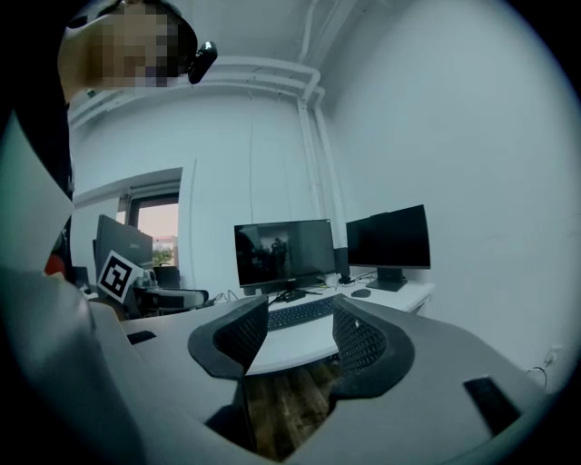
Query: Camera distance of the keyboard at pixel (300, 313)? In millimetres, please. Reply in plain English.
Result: The range from the camera to the keyboard at pixel (300, 313) is 544mm.
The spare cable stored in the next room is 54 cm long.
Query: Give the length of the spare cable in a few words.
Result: 54 cm
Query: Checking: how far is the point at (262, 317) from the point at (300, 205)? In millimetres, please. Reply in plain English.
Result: A straight line from the point at (262, 317) to the point at (300, 205) would be 1116mm long.
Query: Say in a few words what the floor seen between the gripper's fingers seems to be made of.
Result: Dark wood or wood-look planks
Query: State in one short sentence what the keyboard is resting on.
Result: The keyboard is on the white desk.
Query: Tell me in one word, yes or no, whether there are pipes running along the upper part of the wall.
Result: Yes
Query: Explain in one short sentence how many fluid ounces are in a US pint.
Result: There are 16 US fluid ounces in a US pint.
